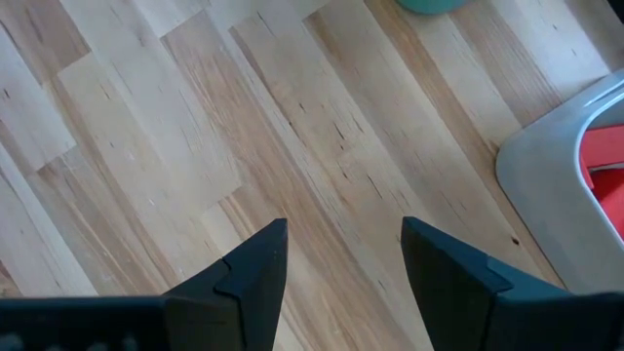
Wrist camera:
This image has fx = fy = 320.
Shift needed to aim at the white bin at (546, 167), excluding any forward motion?
=> 10.5 centimeters right and 0.5 centimeters up
What forward distance along the approach axis separates the fingertips from the white bin at (546, 167)?
=> approximately 5.5 centimeters
